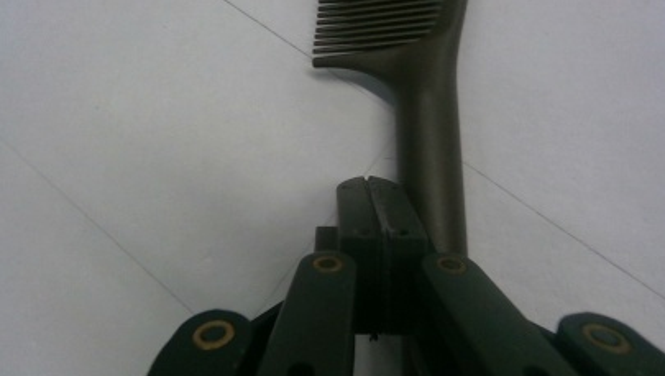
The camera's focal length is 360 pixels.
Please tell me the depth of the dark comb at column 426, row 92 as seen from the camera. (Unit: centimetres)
That's 10.5 centimetres.
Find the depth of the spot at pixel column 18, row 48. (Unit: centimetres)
Depth: 13.9 centimetres.
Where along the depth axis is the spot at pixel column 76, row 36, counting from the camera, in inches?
5.4 inches.
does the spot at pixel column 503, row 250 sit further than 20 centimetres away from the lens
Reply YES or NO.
NO
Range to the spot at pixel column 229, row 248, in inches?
4.7 inches from the camera.
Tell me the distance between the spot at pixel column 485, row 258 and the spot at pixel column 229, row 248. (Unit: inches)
They're about 3.2 inches apart.
